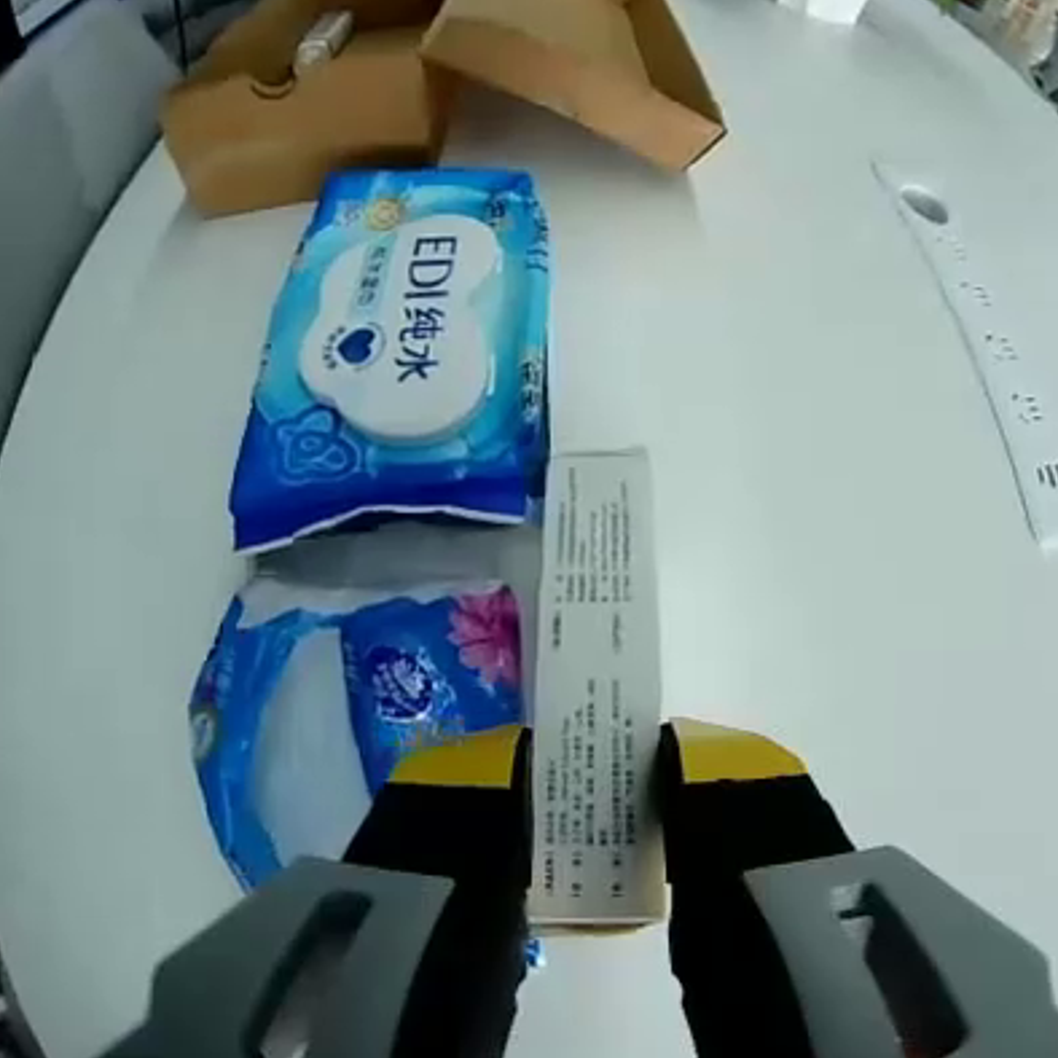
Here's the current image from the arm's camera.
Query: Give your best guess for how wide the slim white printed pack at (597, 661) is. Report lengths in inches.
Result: roughly 1.1 in
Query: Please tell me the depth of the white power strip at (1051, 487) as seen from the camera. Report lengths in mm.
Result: roughly 238 mm
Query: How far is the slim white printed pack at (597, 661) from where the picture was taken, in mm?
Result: roughly 121 mm
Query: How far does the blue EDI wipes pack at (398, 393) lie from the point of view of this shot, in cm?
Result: roughly 18.2 cm
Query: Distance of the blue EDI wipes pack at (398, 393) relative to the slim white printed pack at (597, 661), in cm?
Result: roughly 11.4 cm
